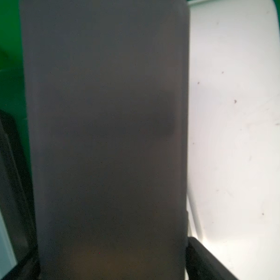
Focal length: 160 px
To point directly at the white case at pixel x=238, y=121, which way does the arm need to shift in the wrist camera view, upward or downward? Up.
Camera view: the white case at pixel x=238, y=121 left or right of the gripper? Right.
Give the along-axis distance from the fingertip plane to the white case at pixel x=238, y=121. 4.0 cm.
